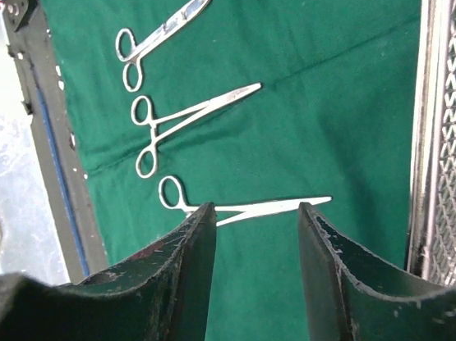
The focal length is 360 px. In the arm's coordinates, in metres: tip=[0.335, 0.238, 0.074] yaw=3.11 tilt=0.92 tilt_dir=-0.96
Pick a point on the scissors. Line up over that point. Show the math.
Scissors: at (185, 15)
Where the gripper would land: (320, 185)
Offset right in the picture ≈ -0.109 m
Offset up in the picture ≈ 0.101 m
Picture right, in the arm's axes = (cos(yaw), sin(yaw)) = (cos(3.11), sin(3.11)) = (-1.000, 0.032)
Picture up, in the arm's axes = (-sin(yaw), cos(yaw)) = (-0.032, -1.000)
Move = offset right · picture right + offset up · picture up = -0.109 · (-1.000, 0.032) + 0.101 · (-0.032, -1.000) = (0.106, -0.104) m
Goal = tip + move = (0.335, 0.238) + (0.106, -0.104) = (0.441, 0.134) m
Distance to move = √(0.106² + (-0.104)²) = 0.148 m
Lined up to begin with (within 0.02 m)? 0.148 ≥ 0.02, so no
